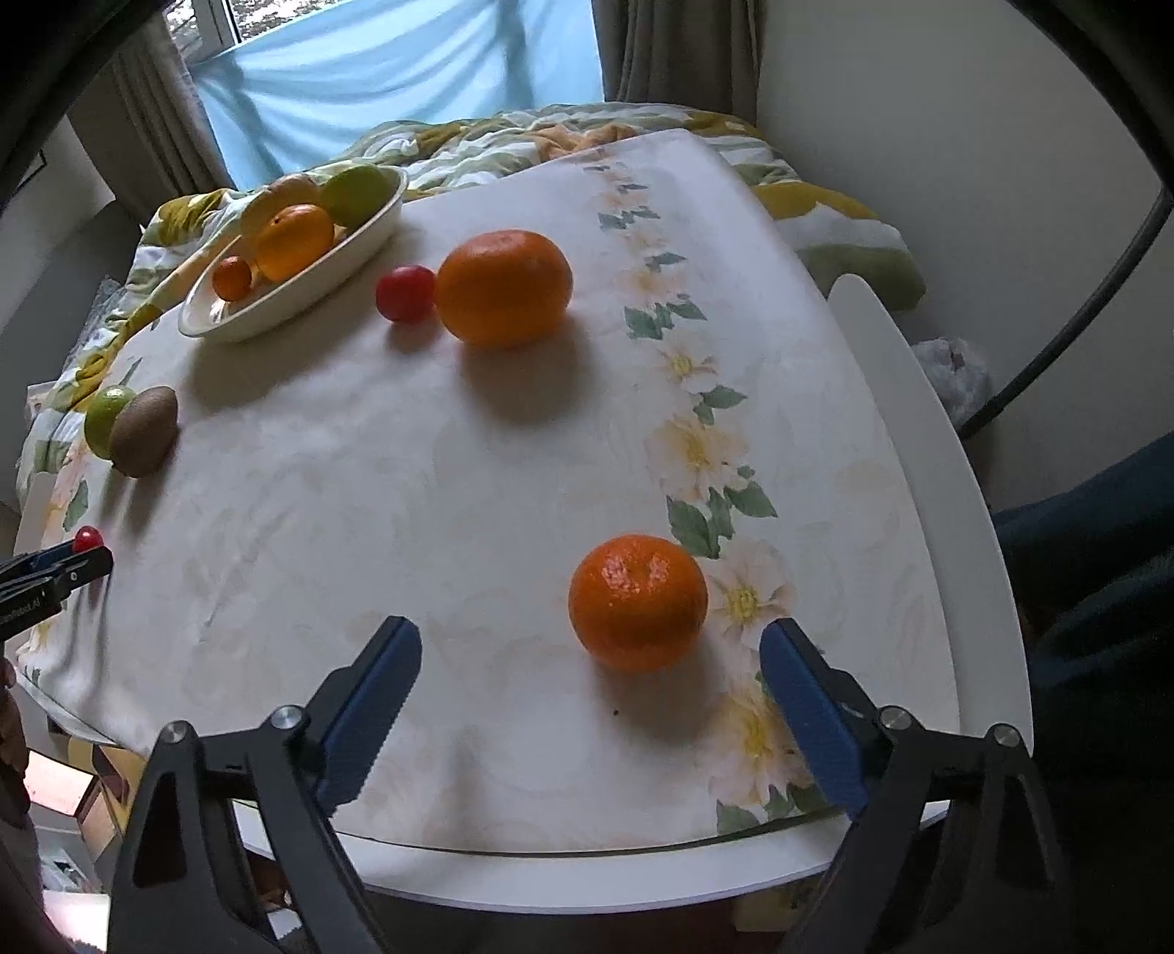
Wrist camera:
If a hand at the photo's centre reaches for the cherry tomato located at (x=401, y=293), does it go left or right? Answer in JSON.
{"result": "left"}
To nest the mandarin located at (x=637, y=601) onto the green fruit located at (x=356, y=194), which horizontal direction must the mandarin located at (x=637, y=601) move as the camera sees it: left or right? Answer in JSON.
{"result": "left"}
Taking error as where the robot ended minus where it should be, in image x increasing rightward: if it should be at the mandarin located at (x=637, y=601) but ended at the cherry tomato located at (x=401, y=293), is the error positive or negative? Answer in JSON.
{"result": "negative"}
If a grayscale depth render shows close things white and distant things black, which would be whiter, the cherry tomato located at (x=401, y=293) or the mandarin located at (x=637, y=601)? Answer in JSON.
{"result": "the mandarin"}
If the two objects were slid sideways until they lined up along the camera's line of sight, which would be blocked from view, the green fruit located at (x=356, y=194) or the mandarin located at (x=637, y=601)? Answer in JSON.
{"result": "the green fruit"}
